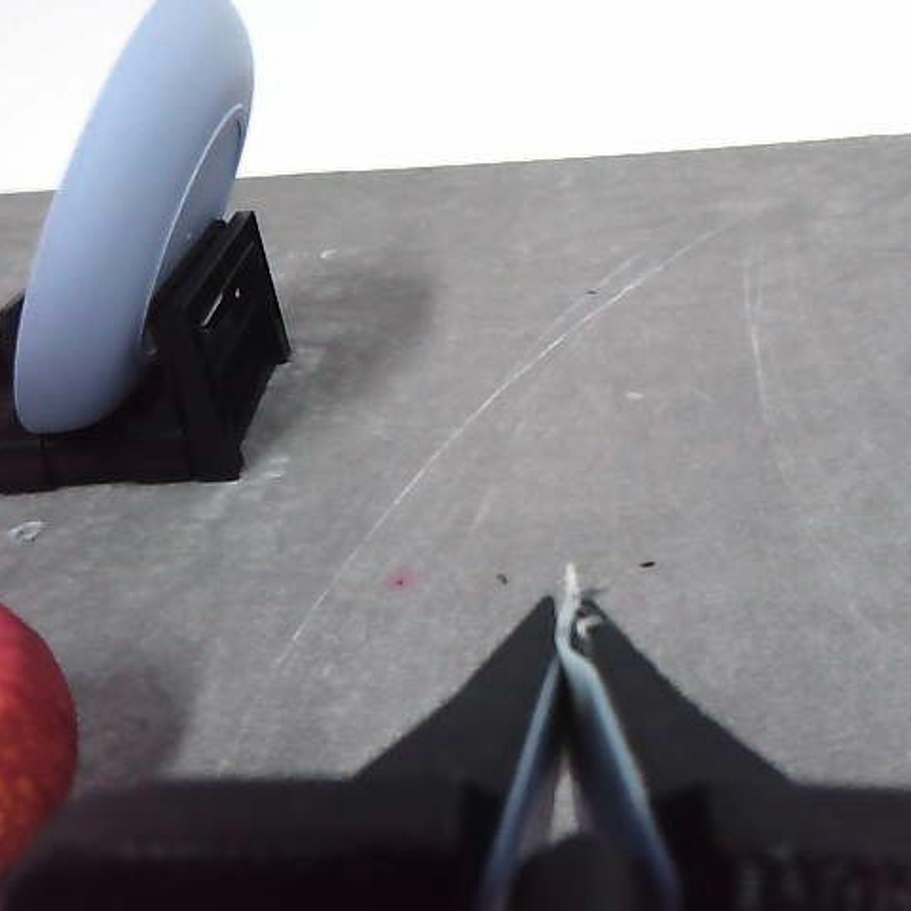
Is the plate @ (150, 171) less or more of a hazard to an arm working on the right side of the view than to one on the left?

Less.

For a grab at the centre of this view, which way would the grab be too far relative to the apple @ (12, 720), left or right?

Right.

